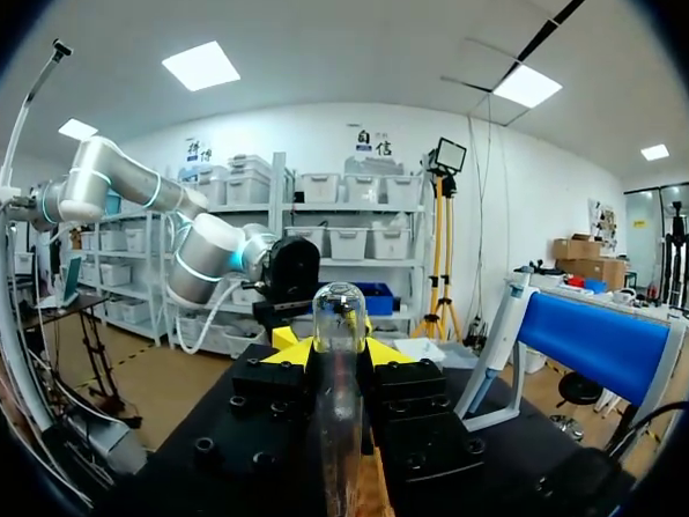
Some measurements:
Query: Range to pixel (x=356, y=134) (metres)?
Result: 2.30 metres
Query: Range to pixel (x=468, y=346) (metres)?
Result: 2.27 metres
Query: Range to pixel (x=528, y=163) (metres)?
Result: 2.32 metres
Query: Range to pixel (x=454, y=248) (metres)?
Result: 2.36 metres
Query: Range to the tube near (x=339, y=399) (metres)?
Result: 0.10 metres
